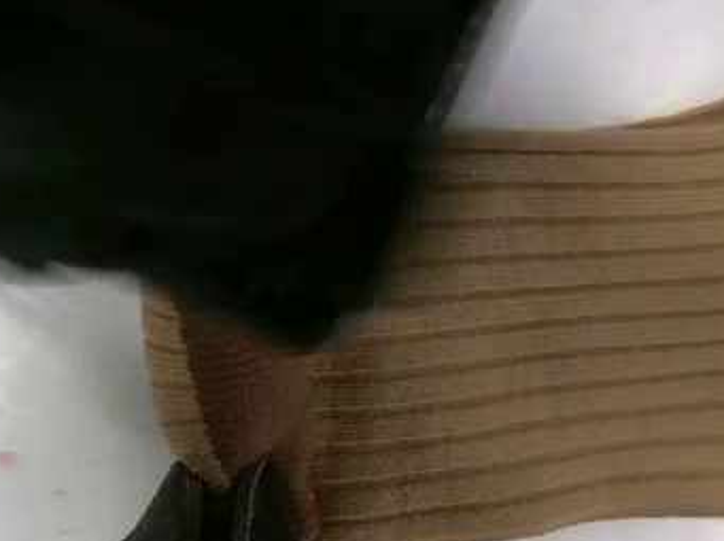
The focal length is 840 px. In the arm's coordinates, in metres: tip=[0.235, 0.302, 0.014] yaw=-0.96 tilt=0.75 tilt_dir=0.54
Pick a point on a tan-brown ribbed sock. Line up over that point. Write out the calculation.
Tan-brown ribbed sock: at (654, 317)
Going straight down, the gripper lands at: (224, 477)
Gap right in the picture ≈ 0.083 m
Gap up in the picture ≈ 0.030 m
Picture right, in the arm's axes = (cos(yaw), sin(yaw)) = (cos(-0.96), sin(-0.96)) = (0.574, -0.819)
Picture up, in the arm's axes = (-sin(yaw), cos(yaw)) = (0.819, 0.574)
Move = gap right · picture right + gap up · picture up = 0.083 · (0.574, -0.819) + 0.030 · (0.819, 0.574) = (0.072, -0.051) m
New position = tip + move = (0.235, 0.302) + (0.072, -0.051) = (0.307, 0.251) m
Length of the move = √(0.072² + (-0.051)²) = 0.088 m
Already lined up (within 0.02 m)? 0.088 ≥ 0.02, so no
